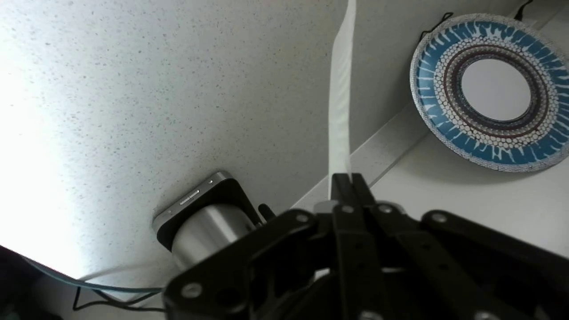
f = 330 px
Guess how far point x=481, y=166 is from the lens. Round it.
~74 cm

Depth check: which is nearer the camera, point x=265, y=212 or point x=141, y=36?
point x=141, y=36

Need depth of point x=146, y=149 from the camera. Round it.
~51 cm

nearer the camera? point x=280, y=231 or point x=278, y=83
point x=280, y=231

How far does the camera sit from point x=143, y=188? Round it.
~54 cm

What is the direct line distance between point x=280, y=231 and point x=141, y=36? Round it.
~41 cm

